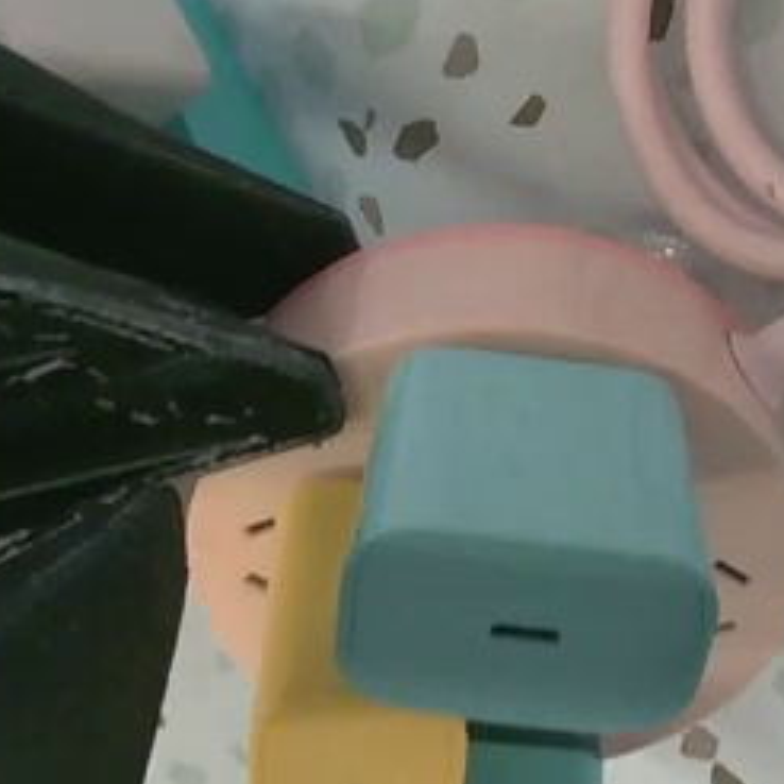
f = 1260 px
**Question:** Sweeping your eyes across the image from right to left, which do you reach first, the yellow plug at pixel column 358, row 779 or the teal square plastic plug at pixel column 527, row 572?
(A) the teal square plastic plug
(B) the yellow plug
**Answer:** (A) the teal square plastic plug

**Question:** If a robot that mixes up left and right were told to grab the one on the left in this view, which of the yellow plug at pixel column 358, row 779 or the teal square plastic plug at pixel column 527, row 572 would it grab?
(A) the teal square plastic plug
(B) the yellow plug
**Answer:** (A) the teal square plastic plug

